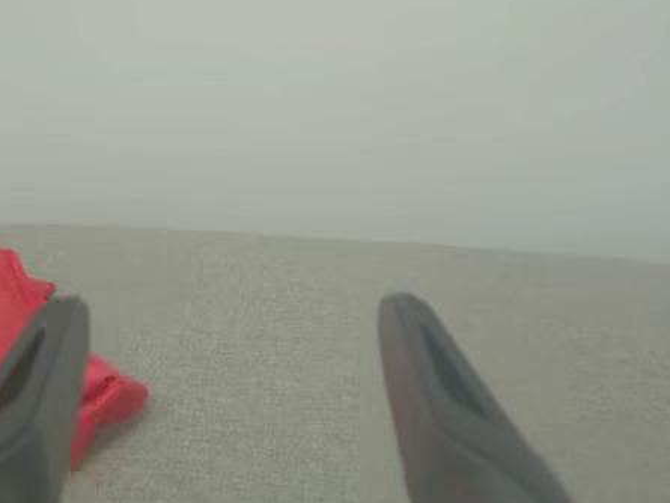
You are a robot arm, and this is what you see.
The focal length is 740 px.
1. Report the point-to-point distance between point [35, 472] and point [151, 366].
A. 28 centimetres
B. 6 centimetres
C. 13 centimetres
A.
2. Tell me the distance between point [426, 115] and point [375, 109].
A. 4 centimetres
B. 7 centimetres
A.
3. how far away is point [462, 115] from point [285, 24]
A. 7 centimetres
B. 11 centimetres
C. 17 centimetres
C.
4. Is point [35, 472] or point [294, 404] the nearer one?
A. point [294, 404]
B. point [35, 472]
B.
5. What's the camera depth reading for point [462, 115]?
A. 137 centimetres
B. 64 centimetres
C. 292 centimetres
D. 622 centimetres
B.
6. Please determine whether point [151, 366] is closer to the camera than point [375, 109].
A. No
B. Yes
B.
7. Depth to point [285, 24], please.
A. 31 centimetres
B. 15 centimetres
C. 61 centimetres
C.
8. Checking: how far is point [426, 115] from my camera right now?
A. 39 centimetres
B. 64 centimetres
C. 24 centimetres
D. 105 centimetres
B.
